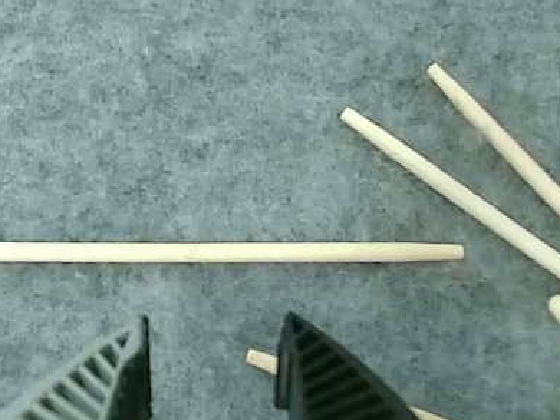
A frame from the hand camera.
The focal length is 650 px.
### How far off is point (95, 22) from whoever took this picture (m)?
Roughly 0.192 m.

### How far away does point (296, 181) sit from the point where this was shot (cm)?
About 18.2 cm from the camera.

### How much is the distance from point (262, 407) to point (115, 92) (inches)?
I'd say 3.8 in.

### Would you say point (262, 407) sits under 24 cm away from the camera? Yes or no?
yes

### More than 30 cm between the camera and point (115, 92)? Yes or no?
no

